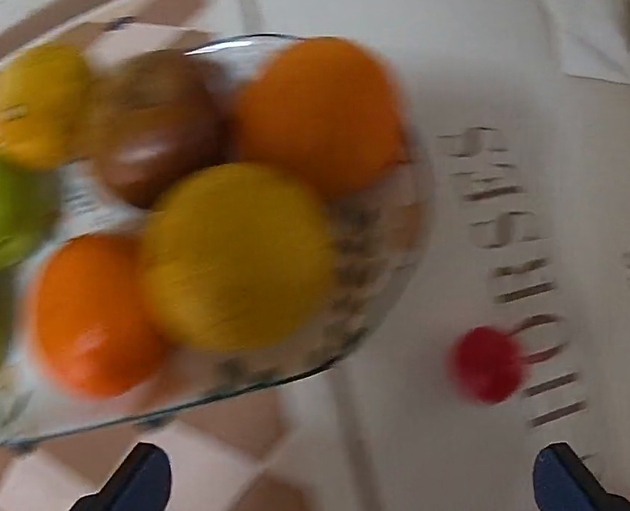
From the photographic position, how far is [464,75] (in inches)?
8.35

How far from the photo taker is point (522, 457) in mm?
162

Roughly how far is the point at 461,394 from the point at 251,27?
219mm

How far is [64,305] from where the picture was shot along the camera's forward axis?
5.47 inches

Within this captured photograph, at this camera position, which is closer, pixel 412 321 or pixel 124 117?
pixel 124 117

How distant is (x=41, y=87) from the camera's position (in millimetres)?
153

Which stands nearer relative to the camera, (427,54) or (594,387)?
(594,387)

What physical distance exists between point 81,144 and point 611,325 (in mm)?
237

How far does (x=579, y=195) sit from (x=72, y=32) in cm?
32.5

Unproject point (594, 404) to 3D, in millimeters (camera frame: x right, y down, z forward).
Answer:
(122, 62, 164)

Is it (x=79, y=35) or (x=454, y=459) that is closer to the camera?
(x=454, y=459)

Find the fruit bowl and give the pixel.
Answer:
(384,285)

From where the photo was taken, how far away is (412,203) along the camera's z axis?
166 millimetres

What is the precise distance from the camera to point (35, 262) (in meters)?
0.201

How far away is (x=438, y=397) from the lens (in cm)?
17.3

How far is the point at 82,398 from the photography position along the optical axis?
17.1cm

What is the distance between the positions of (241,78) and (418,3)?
0.114 meters

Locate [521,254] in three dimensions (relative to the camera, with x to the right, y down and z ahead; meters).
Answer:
(0.090, -0.002, 0.185)
